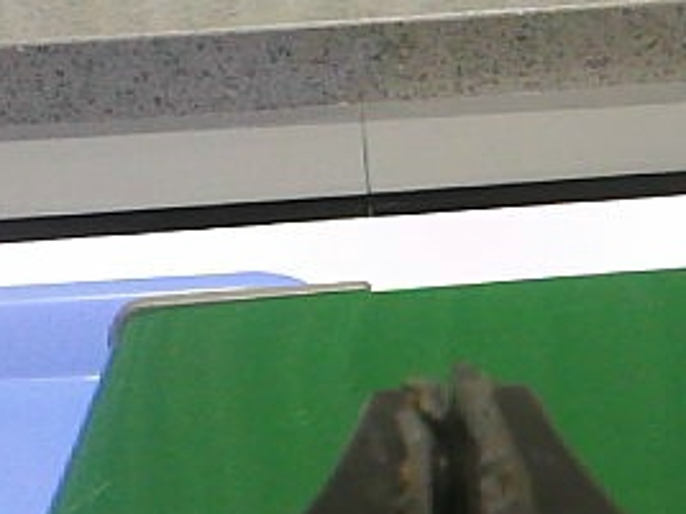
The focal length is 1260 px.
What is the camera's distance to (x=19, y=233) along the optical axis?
1.909ft

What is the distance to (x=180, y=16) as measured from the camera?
0.547 meters

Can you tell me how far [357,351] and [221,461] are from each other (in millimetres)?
53

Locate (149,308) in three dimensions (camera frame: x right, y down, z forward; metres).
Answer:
(-0.057, 0.015, 0.379)

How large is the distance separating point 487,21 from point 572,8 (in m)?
0.036

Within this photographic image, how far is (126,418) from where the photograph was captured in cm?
33.3

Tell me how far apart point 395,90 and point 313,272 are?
86 mm

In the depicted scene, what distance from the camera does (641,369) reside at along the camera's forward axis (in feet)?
1.074

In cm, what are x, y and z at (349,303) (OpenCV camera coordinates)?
(0.2, 1.3, 37.1)

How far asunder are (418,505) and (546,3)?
0.459 metres

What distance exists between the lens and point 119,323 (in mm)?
374

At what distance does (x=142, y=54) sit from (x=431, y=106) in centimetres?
12.4

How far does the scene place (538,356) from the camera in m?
0.338

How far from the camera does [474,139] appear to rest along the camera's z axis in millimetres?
552

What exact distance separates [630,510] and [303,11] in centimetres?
31.6

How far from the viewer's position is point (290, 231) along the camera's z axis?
558mm

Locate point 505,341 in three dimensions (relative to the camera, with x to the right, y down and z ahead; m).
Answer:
(0.045, 0.023, 0.346)

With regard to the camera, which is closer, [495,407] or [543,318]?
[495,407]

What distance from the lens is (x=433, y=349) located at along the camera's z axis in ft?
1.135
